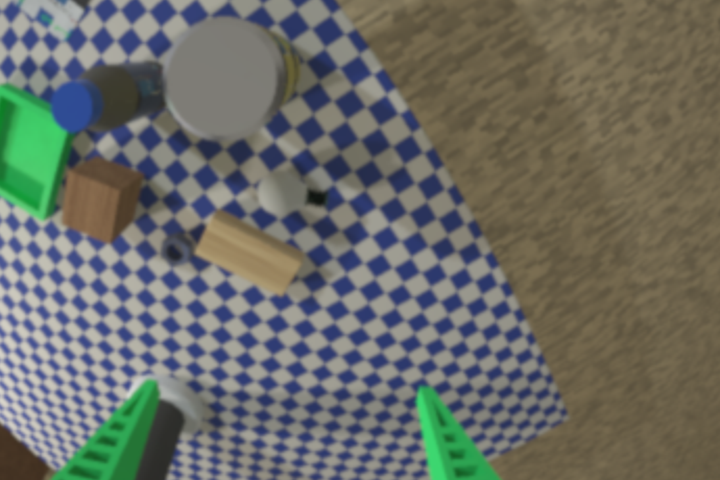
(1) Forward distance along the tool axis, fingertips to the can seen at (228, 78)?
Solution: 11.4 centimeters
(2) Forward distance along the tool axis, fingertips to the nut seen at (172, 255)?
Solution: 22.7 centimeters
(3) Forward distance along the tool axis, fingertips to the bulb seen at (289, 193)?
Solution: 20.1 centimeters
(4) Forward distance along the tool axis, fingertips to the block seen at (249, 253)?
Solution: 21.2 centimeters
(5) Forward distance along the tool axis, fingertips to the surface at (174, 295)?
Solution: 23.3 centimeters
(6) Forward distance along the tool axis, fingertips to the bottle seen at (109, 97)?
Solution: 14.0 centimeters
